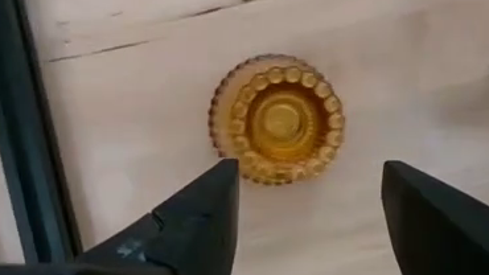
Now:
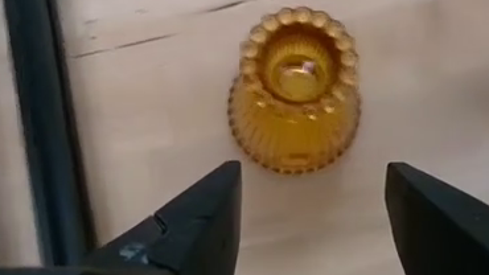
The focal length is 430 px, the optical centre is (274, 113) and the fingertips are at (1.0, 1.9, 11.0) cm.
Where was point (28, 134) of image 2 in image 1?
[2, 141]
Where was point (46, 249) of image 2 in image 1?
[31, 253]
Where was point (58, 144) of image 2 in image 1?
[37, 156]
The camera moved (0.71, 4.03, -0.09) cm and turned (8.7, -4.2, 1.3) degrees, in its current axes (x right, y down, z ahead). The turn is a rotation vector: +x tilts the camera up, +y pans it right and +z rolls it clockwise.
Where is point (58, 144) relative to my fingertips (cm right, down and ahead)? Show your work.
Same point in image 1: (37, 156)
Lens distortion: small
Corrected for the turn = (37, 156) rotated by (-8.7, 4.2, -1.3) degrees = (73, 226)
Shift in y = 226 - 144 = 82 px
Pixels from centre = 226 - 113 = 113 px
Depth = (focal length * move down - pixels from centre * move ahead) / shift = (430 * 4.03 - 113 * (-0.09)) / 82 = (1732.9 - (-10.17)) / 82 = 1743.07 / 82 = 21.3 cm
Right of the camera = (x - centre x) * depth / focal length = (58 - 274) * 21.3 / 430 = -10.7 cm
Down from the camera = (y - centre y) * depth / focal length = (144 - 113) * 21.3 / 430 = 1.5 cm
Offset = (right, down, depth) - fingertips = (-10.7, 1.5, 21.3) - (1.0, 1.9, 11.0) = (-11.7, -0.4, 10.3) cm
Between the fingers? no
